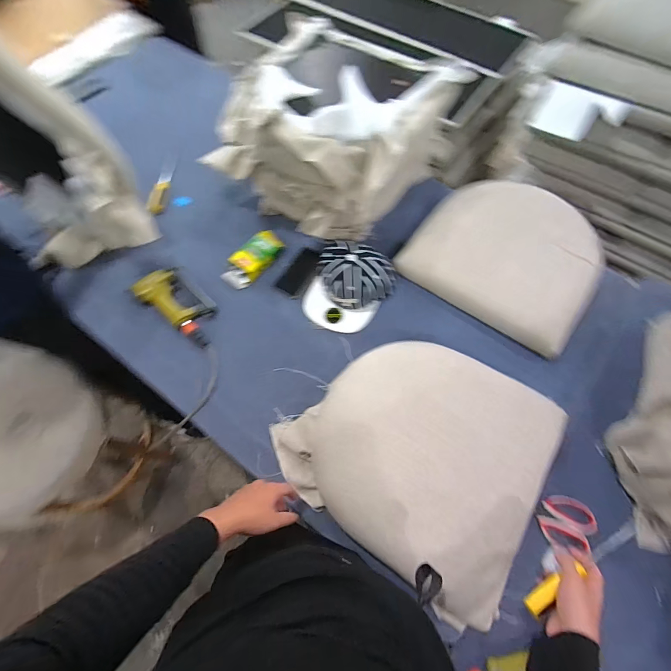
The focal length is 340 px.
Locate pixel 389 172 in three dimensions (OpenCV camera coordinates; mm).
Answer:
(118, -349, 734)

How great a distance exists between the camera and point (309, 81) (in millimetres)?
999

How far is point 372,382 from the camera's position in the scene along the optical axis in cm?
69.1

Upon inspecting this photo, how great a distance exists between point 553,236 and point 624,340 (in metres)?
0.317

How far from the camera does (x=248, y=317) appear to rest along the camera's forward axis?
883 mm

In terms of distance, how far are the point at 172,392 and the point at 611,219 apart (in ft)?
5.035

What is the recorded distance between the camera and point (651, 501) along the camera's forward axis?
0.596 meters

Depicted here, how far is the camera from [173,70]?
1.415 metres

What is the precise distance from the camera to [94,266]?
0.972 meters

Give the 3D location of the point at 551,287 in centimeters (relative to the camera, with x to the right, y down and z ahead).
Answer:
(52.5, -11.4, 79.7)

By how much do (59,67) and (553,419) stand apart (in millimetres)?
1963

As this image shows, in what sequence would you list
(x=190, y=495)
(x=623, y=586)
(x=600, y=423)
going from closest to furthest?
(x=623, y=586), (x=600, y=423), (x=190, y=495)

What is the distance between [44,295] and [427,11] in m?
2.261

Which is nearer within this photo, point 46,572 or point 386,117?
point 386,117

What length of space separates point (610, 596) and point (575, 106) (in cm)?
125.7

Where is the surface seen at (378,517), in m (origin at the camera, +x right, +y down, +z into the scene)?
(0.079, 0.332, 0.601)

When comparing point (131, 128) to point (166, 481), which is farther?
point (166, 481)

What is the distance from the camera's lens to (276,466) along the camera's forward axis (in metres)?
0.743

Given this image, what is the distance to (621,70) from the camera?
0.991 meters

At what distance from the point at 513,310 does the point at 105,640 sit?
911mm

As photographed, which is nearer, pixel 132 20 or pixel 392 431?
pixel 392 431

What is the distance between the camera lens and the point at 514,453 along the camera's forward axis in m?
0.647

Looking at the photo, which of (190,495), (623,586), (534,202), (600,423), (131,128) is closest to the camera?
(623,586)
